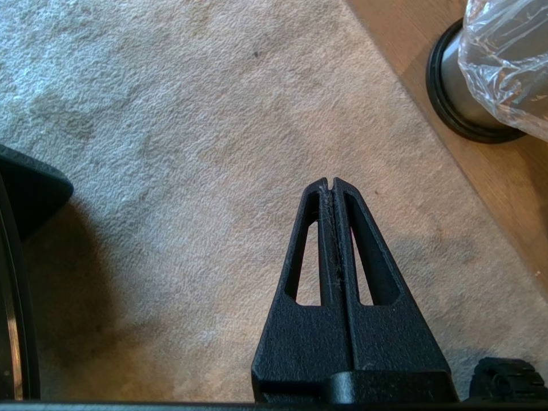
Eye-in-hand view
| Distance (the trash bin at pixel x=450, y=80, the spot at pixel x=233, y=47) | 0.381 metres. |
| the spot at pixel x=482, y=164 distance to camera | 0.642 metres. |
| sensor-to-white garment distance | White garment not found. |
